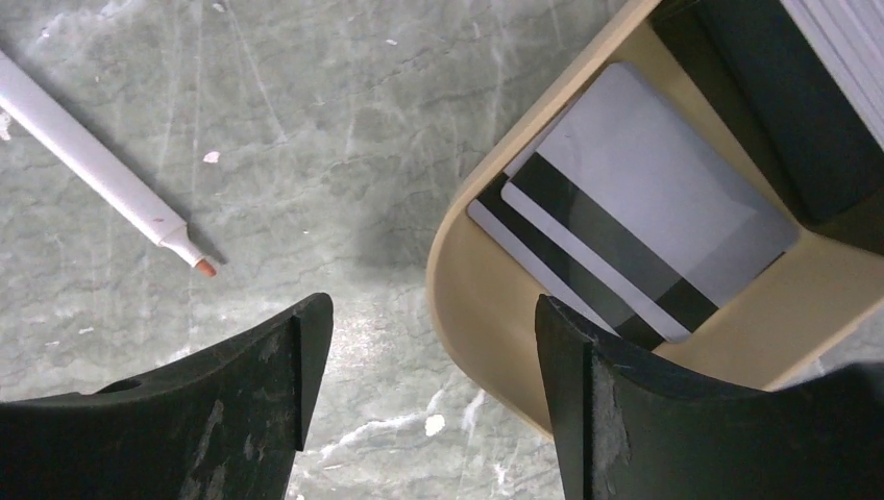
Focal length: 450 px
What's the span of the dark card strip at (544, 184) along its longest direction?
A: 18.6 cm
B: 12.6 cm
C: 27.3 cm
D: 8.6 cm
D
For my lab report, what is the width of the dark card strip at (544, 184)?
1.3 cm
